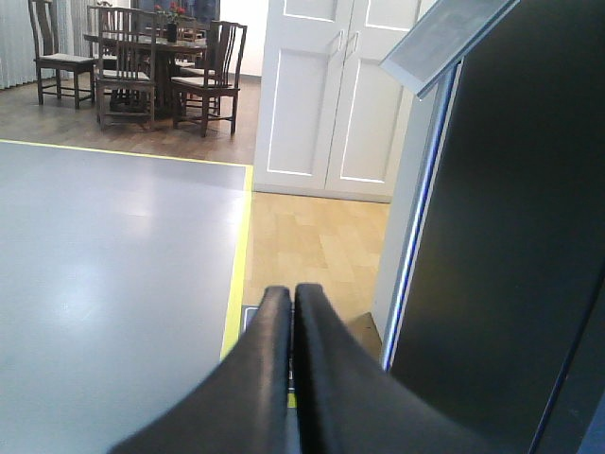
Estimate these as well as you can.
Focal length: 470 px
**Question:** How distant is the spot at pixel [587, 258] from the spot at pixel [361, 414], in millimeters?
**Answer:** 670 mm

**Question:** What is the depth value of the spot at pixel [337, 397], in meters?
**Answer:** 0.071 m

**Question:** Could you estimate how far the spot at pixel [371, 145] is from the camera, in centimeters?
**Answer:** 283.1 cm

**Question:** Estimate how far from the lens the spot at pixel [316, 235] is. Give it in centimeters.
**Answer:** 241.5 cm

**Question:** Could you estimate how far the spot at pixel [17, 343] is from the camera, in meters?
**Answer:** 1.520 m

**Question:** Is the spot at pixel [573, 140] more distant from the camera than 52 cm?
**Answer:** yes

